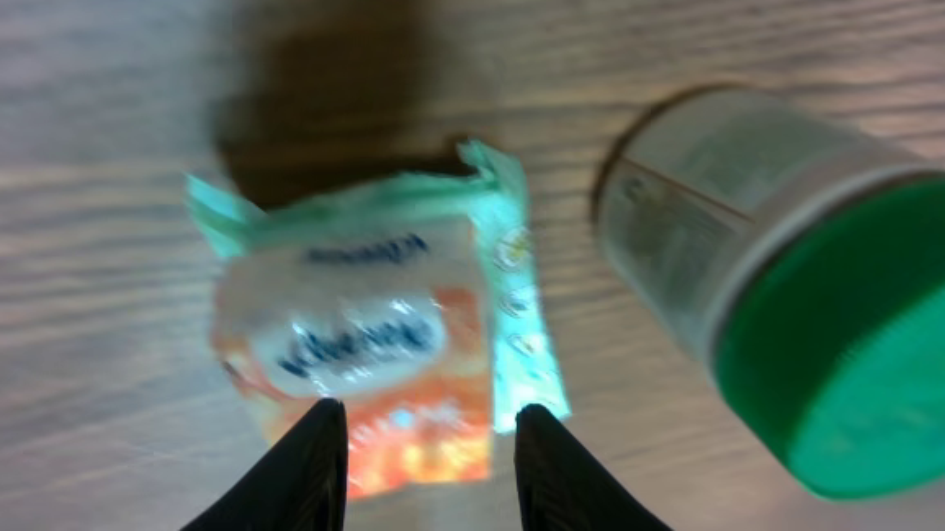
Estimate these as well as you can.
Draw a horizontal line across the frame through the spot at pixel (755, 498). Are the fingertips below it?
No.
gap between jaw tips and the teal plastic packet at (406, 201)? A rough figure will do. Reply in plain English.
I'd put it at 5 centimetres.
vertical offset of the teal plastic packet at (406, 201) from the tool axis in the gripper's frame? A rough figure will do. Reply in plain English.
You'd move 3 centimetres up.
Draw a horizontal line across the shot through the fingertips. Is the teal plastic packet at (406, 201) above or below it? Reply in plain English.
In the shot, the teal plastic packet at (406, 201) is above the fingertips.
